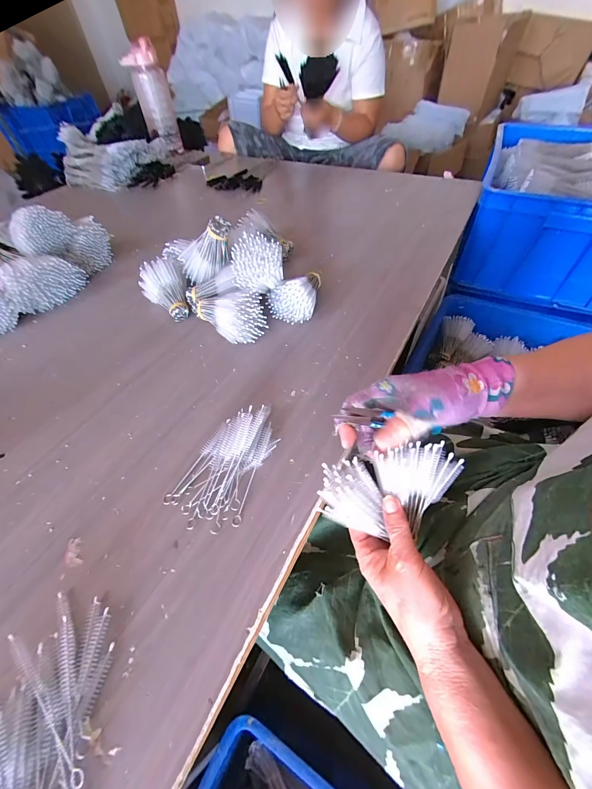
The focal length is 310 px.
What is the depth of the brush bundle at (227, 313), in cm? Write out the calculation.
Endpoints: (196, 316), (267, 318)
Actual size: about 11.2 cm
Apparent size = sqrt((267 - 196)^2 + (318 - 316)^2) = 71 px
Distance from the camera = focal length * actual size / apparent size = 310 * 11.2 / 71 = 48.9 cm
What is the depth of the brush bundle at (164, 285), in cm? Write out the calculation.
Endpoints: (175, 262), (175, 321)
Actual size: about 10.5 cm
Apparent size = 321 - 262 = 59 px
Distance from the camera = focal length * actual size / apparent size = 310 * 10.5 / 59 = 55.2 cm
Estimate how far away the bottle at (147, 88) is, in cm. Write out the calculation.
Endpoints: (133, 42), (178, 153)
Actual size: about 43.1 cm
Apparent size = sqrt((178 - 133)^2 + (153 - 42)^2) = 120 px
Distance from the camera = focal length * actual size / apparent size = 310 * 43.1 / 120 = 111.3 cm
